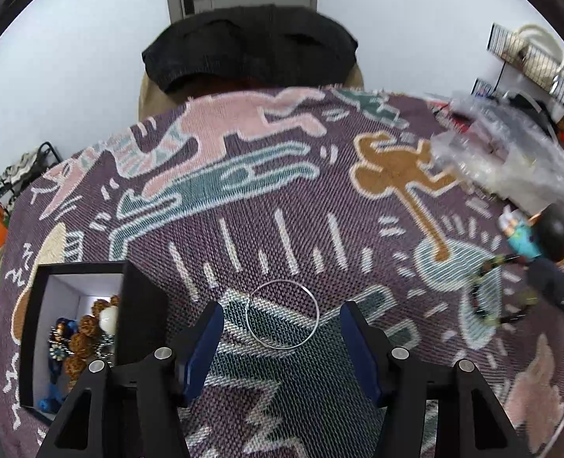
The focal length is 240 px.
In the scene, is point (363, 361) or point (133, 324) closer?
point (363, 361)

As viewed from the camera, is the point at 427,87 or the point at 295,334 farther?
the point at 427,87

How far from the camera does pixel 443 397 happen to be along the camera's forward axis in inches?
2.04

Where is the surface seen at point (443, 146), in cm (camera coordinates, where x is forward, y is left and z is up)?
(22.3, -18.7, 9.9)

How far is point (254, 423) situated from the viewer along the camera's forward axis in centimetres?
11.4

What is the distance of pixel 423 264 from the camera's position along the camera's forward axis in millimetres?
181

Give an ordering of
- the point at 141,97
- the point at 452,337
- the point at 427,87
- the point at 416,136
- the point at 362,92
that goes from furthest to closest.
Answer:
the point at 427,87 > the point at 141,97 > the point at 362,92 > the point at 416,136 > the point at 452,337

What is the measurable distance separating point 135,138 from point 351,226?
0.993ft

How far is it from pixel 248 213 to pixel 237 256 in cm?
4.4

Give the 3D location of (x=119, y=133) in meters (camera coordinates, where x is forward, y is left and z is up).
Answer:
(0.274, 0.237, 0.144)

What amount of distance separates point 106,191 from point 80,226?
0.056 metres

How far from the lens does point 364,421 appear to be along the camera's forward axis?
112 millimetres

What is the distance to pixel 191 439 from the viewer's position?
103 millimetres

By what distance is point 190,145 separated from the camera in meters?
0.275

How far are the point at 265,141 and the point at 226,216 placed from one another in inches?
4.64

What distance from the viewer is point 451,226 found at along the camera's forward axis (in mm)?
204

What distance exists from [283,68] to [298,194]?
35.8 centimetres

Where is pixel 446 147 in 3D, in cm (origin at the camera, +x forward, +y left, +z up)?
(22.5, -19.4, 10.0)

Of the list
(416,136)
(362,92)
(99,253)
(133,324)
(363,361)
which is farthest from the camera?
(362,92)

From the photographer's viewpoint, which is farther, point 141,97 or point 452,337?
point 141,97

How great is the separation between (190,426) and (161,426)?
0.111 m

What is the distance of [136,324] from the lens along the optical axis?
10.9 cm

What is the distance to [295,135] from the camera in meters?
0.284
